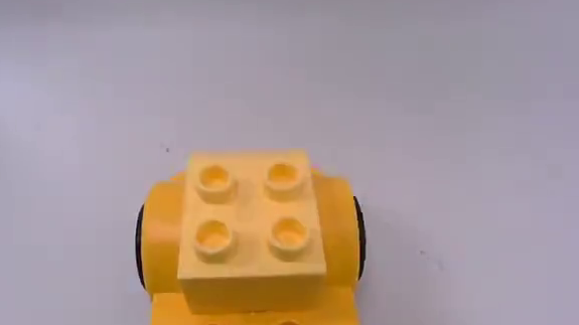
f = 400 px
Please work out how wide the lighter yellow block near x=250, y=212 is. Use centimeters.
3.0cm.
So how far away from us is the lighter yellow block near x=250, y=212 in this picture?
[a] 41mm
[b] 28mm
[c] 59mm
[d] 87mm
[d]
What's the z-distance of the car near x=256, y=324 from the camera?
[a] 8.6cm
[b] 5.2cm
[a]
